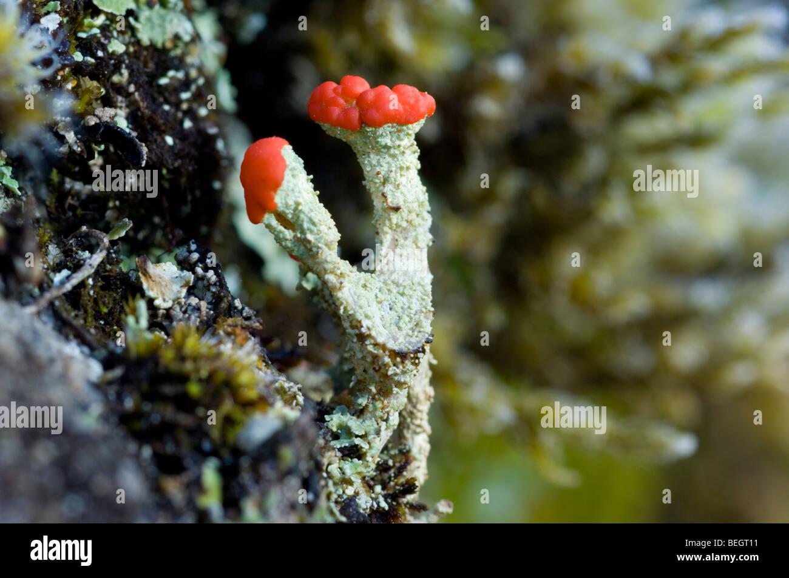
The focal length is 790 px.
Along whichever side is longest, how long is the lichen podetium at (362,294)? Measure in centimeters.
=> 2.0 cm
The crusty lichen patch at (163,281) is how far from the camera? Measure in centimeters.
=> 3.7 cm
